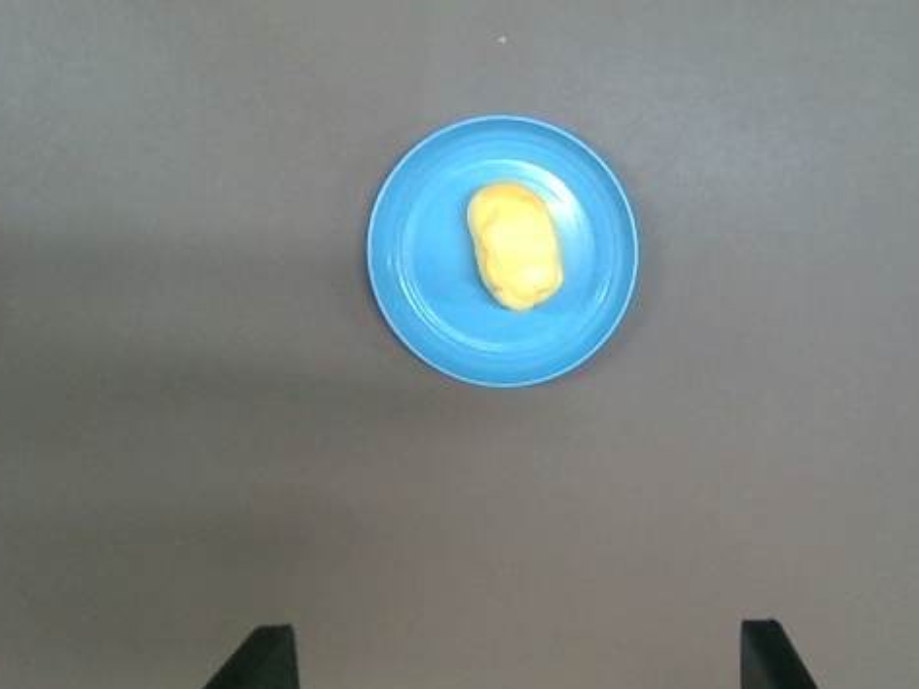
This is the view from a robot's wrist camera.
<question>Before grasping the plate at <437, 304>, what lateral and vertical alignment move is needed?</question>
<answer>Left: 8.5 centimeters / up: 5.5 centimeters</answer>
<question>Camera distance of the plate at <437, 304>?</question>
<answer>~56.8 centimeters</answer>
